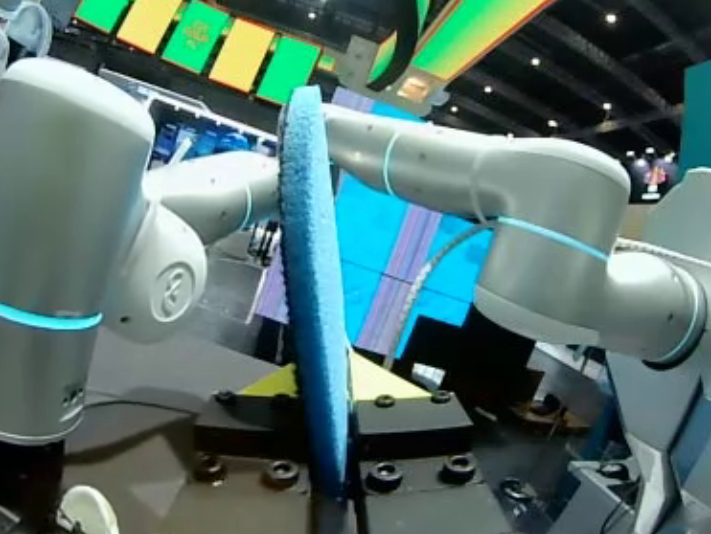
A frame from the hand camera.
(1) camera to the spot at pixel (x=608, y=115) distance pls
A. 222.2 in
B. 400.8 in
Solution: A. 222.2 in
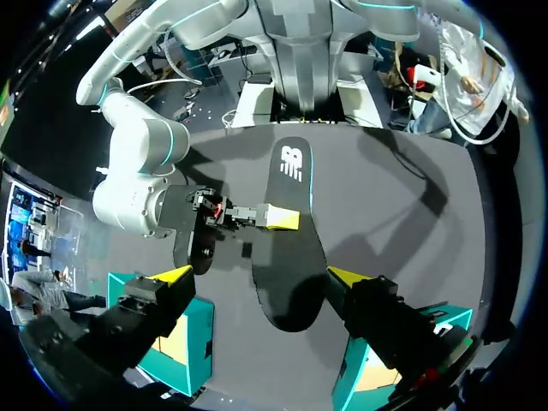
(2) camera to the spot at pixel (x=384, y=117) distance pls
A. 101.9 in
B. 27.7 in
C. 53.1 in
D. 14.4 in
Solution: C. 53.1 in
